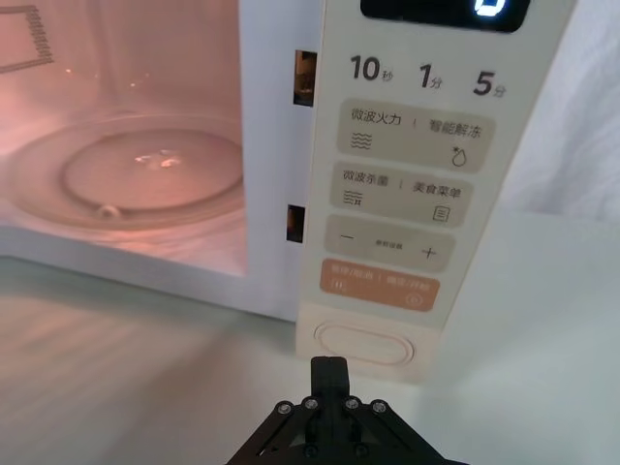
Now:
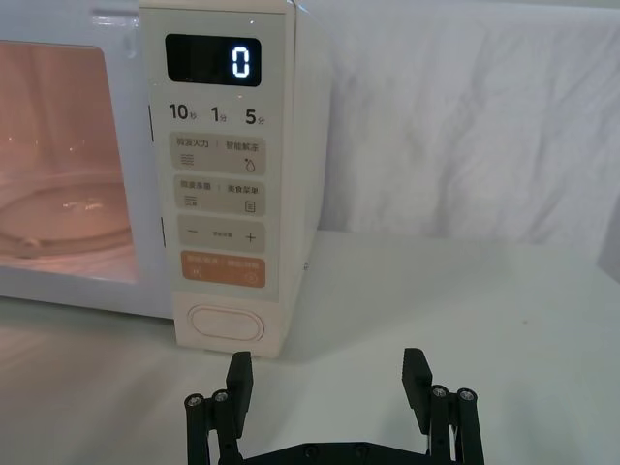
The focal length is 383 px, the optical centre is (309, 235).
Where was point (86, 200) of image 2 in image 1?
[160, 152]
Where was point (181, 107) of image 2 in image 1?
[371, 61]
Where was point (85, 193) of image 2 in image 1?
[157, 142]
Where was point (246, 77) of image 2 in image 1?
[496, 14]
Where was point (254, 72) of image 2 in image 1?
[513, 6]
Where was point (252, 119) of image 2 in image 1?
[485, 88]
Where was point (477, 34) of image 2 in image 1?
out of view
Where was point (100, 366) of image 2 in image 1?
[204, 376]
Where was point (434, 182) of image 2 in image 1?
[560, 145]
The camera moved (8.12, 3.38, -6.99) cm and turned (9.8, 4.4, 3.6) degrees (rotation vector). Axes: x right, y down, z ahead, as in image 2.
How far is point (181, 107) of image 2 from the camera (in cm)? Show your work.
In image 1: (371, 61)
Lens distortion: small
With the camera's turn undone = (371, 61) rotated by (-9.8, -4.4, -3.6) degrees = (330, 134)
Parallax in x = 330 - 181 = 149 px
Pixels from centre = 330 - 309 = 21 px
Depth = (focal length * move right - pixels from centre * move ahead) / parallax = (383 * 8.12 - 21 * (-6.99)) / 149 = (3109.96 - (-146.79)) / 149 = 3256.75 / 149 = 21.9 cm
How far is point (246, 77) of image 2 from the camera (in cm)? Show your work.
In image 1: (496, 14)
Lens distortion: small
With the camera's turn undone = (496, 14) rotated by (-9.8, -4.4, -3.6) degrees = (437, 90)
Parallax in x = 437 - 246 = 191 px
Pixels from centre = 437 - 309 = 128 px
Depth = (focal length * move right - pixels from centre * move ahead) / parallax = (383 * 8.12 - 128 * (-6.99)) / 191 = (3109.96 - (-894.72)) / 191 = 4004.68 / 191 = 21.0 cm
